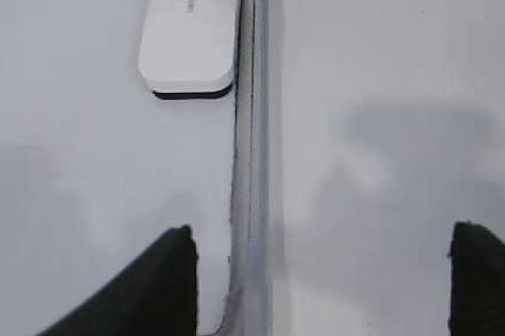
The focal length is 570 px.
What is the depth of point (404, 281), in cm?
31.4
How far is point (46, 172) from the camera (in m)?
0.35
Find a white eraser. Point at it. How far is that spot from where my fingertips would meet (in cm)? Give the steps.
Where the fingertips would meet: pixel (321, 261), depth: about 12.1 cm
White eraser: pixel (187, 53), depth: about 37.3 cm
Forward = object depth - fingertip depth = 37.3 - 12.1 = 25.2 cm
Right of the fingertips: about -8.9 cm
Down from the fingertips: about -8.2 cm
Straight-line distance = sqrt(forward^2 + right^2 + down^2) = sqrt(25.2^2 + (-8.9)^2 + (-8.2)^2) = 28.0 cm
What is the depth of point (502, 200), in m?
0.35
